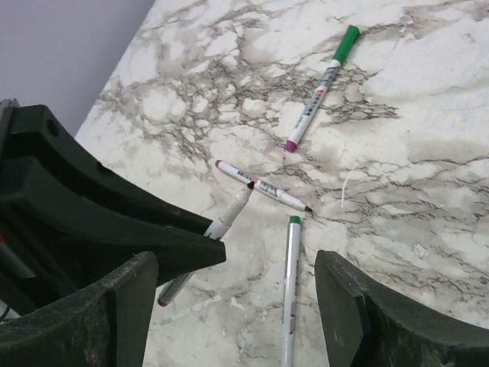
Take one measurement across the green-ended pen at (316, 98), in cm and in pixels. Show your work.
Real size: about 13.8 cm
Edges: (288, 150), (355, 27)
Size in pixels = sqrt((355 - 288)^2 + (150 - 27)^2) = 140 px
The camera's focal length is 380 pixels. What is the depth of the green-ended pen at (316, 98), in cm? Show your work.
Depth = focal length * real size / size in pixels = 380 * 13.8 / 140 = 37.5 cm
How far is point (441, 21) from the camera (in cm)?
32.5
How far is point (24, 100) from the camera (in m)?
0.625
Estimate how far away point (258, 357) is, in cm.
29.8
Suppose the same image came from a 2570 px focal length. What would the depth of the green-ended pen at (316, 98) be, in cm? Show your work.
Depth = focal length * real size / size in pixels = 2570 * 13.8 / 140 = 253.3 cm
